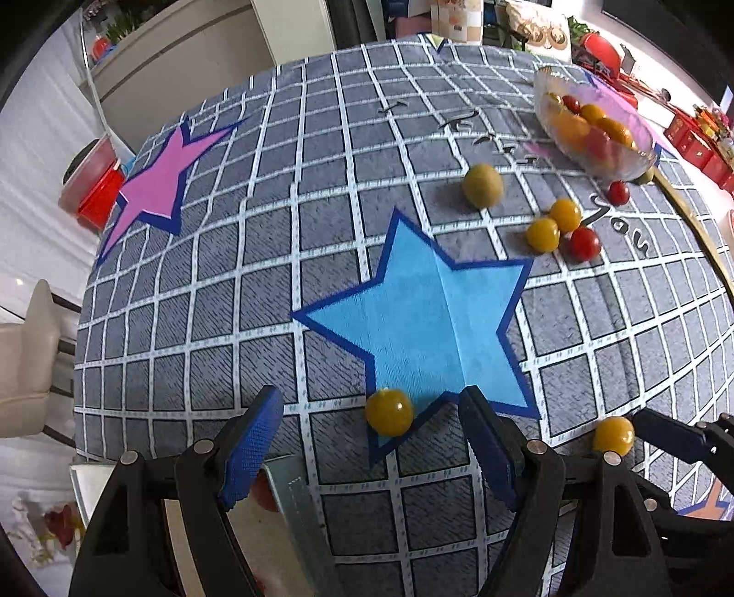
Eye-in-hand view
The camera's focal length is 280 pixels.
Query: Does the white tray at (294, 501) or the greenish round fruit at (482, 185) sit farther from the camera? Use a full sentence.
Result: Of the white tray at (294, 501) and the greenish round fruit at (482, 185), the one farther from the camera is the greenish round fruit.
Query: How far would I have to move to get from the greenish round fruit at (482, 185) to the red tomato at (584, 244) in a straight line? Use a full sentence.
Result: The vector from the greenish round fruit at (482, 185) to the red tomato at (584, 244) has a length of 72 millimetres.
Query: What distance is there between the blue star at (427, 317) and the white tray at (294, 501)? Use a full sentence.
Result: The blue star at (427, 317) and the white tray at (294, 501) are 108 millimetres apart.
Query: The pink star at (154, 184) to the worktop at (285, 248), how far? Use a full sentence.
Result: The distance separating the pink star at (154, 184) and the worktop at (285, 248) is roughly 229 millimetres.
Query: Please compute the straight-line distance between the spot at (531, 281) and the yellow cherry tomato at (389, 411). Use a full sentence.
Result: The spot at (531, 281) and the yellow cherry tomato at (389, 411) are 105 millimetres apart.
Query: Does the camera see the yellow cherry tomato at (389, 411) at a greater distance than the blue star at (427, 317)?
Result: No.
